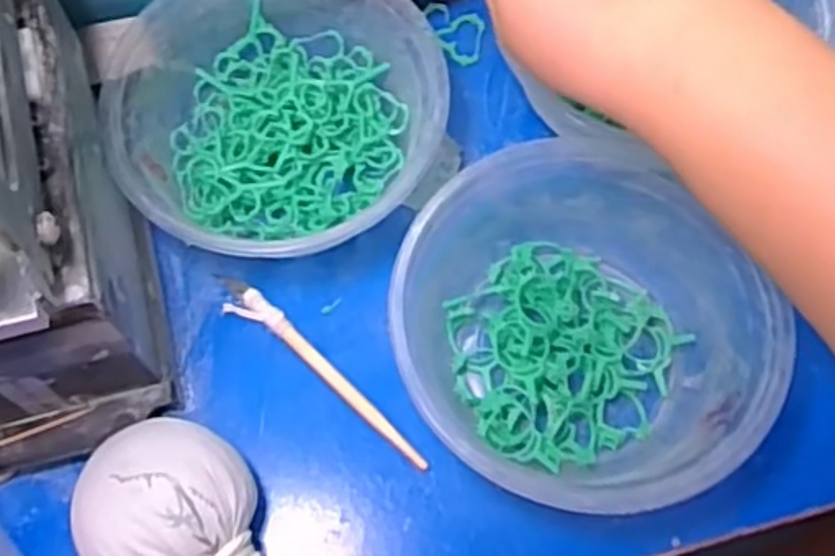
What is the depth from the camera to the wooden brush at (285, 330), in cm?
37.9
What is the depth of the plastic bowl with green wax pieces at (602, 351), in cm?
34.5
